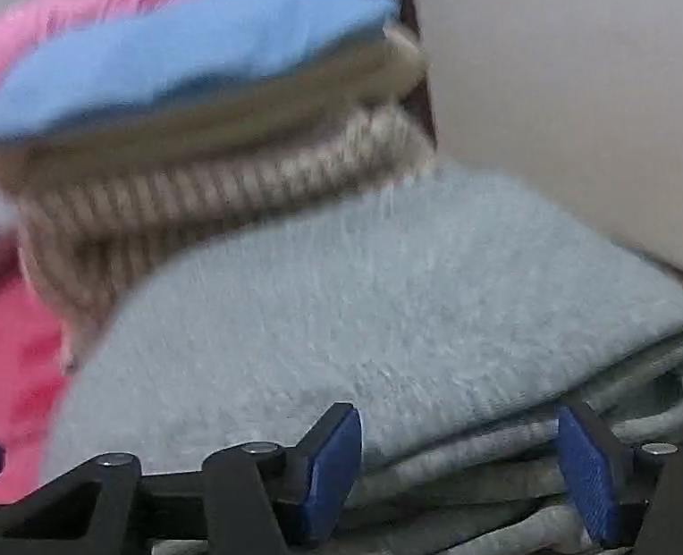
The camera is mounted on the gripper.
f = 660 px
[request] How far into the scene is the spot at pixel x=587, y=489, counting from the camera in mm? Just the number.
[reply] 97
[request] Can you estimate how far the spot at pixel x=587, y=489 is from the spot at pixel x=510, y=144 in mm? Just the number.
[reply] 1751
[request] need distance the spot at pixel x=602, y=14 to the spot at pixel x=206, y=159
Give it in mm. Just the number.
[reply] 1148
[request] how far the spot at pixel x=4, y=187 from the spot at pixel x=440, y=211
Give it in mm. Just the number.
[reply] 233
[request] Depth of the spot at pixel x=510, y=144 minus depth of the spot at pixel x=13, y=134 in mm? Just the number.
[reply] 1450
